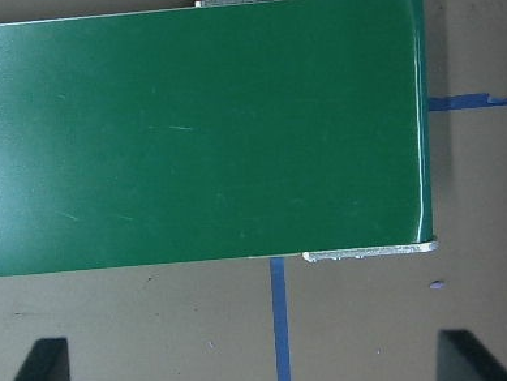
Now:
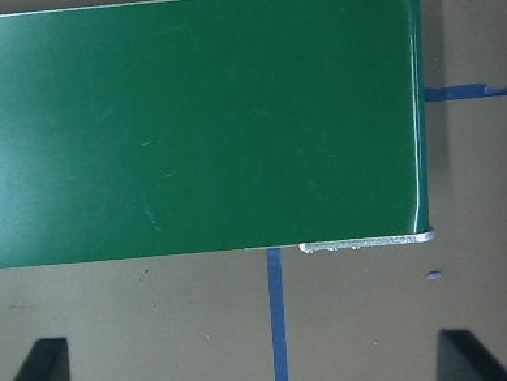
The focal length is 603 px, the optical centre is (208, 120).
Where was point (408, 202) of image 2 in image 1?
[412, 212]
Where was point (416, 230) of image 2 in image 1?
[420, 239]
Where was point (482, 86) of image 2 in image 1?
[486, 96]
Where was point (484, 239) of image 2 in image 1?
[487, 249]
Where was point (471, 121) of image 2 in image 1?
[474, 131]
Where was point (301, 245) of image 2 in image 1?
[305, 254]
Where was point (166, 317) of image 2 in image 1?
[169, 325]
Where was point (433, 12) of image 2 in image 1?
[437, 22]
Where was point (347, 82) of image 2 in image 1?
[351, 92]
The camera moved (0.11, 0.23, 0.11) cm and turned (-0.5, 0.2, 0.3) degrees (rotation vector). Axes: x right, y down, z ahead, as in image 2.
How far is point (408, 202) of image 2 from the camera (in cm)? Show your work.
Match in image 1: (412, 212)
Lens distortion: small
With the camera's turn undone = (412, 212) rotated by (0.5, -0.2, -0.3) degrees = (410, 205)
Shift in y = 205 - 202 = 3 px, too small to triangulate
Estimated depth ≈ 36.2 cm
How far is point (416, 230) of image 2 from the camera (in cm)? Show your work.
Match in image 1: (420, 239)
Lens distortion: small
With the camera's turn undone = (420, 239) rotated by (0.5, -0.2, -0.3) degrees = (418, 232)
Shift in x = 418 - 416 = 2 px, too small to triangulate
Estimated depth ≈ 36.3 cm
